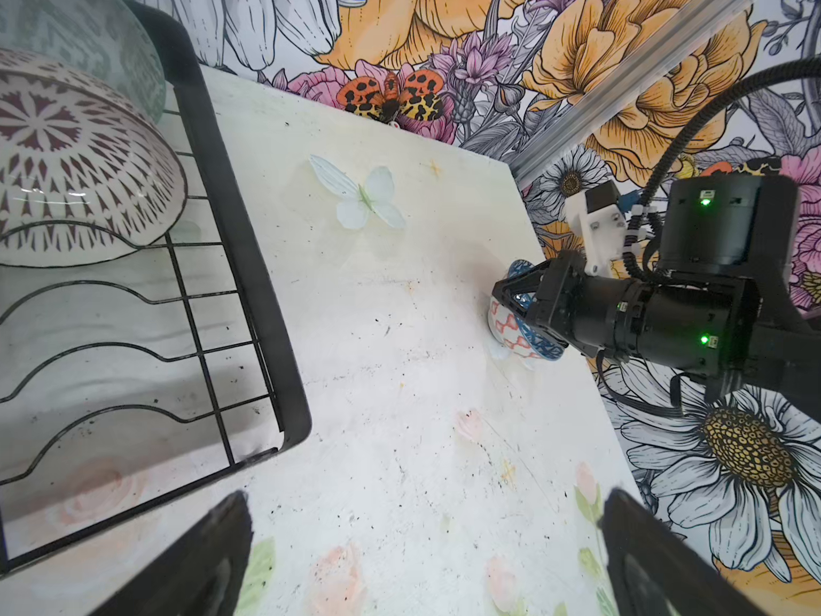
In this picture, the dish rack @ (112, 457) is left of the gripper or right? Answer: Left
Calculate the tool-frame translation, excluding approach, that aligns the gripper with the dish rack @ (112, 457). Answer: Left 172 millimeters, down 66 millimeters
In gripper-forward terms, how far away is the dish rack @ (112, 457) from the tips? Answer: Approximately 78 millimeters
